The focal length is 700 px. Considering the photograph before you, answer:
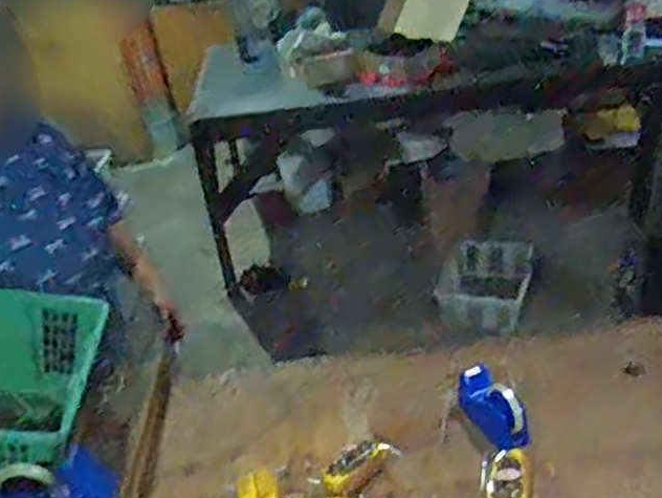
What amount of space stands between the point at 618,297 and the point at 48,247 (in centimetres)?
116.4

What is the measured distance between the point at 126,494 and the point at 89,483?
5.9cm

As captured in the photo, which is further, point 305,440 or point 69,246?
point 69,246

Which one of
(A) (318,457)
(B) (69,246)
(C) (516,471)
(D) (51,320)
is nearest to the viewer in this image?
(C) (516,471)

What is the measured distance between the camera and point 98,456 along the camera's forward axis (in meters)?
1.16

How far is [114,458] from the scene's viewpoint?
117.2 centimetres

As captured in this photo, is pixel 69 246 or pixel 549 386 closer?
pixel 549 386

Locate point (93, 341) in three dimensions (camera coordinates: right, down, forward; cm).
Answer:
(-46.3, 18.9, 140.8)

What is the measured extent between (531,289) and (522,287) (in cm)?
2.8

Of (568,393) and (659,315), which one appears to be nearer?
(659,315)

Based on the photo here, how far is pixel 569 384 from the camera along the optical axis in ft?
4.20

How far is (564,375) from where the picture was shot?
51.01 inches

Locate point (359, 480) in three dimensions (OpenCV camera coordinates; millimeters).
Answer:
(48, 378, 1093)

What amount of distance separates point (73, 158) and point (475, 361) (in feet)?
3.24

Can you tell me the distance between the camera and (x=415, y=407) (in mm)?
1270

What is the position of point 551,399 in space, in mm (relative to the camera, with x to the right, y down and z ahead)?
(427, 293, 1286)

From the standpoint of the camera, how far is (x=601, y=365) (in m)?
1.27

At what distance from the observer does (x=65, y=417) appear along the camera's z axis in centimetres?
114.8

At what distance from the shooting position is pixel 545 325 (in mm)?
1305

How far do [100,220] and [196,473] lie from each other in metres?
0.68

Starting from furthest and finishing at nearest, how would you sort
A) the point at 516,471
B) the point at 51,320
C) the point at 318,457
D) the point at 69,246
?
1. the point at 69,246
2. the point at 51,320
3. the point at 318,457
4. the point at 516,471

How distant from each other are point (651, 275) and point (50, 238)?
121.1cm

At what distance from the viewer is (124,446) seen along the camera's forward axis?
120.8cm
